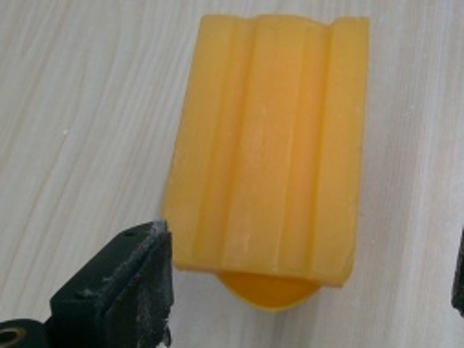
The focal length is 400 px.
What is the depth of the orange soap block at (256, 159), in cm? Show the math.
True size ≈ 6.8 cm
Edges: (174, 154), (359, 166)
Apparent size = √((359 - 174)² + (166 - 154)²) = 185 px
Distance = focal length × true size / apparent size = 400 × 6.8 / 185 = 14.7 cm
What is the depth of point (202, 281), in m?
0.224
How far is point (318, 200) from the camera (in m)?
0.139
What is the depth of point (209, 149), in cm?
14.9
